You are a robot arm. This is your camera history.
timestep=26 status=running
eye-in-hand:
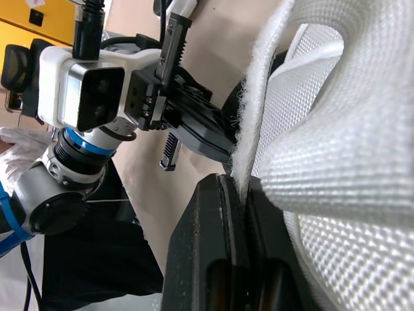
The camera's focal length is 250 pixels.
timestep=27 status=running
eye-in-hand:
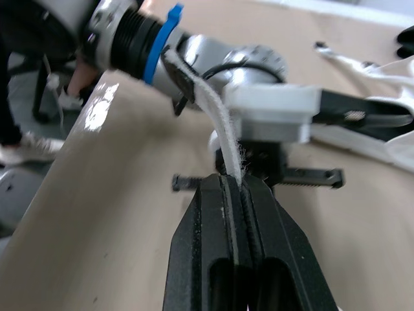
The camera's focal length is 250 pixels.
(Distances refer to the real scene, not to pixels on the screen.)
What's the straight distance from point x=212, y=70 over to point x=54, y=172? 0.184 m
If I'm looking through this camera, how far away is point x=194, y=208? 0.070 m
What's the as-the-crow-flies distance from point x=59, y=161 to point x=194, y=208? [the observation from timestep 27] 0.238 m
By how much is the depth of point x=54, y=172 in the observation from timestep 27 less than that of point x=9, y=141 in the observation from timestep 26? 0.743 m
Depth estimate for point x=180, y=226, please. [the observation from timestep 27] 0.066 m
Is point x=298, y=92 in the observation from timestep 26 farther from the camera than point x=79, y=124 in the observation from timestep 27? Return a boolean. False
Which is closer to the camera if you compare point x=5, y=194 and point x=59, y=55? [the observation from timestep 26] Point x=59, y=55
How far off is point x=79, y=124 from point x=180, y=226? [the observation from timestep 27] 0.265 m
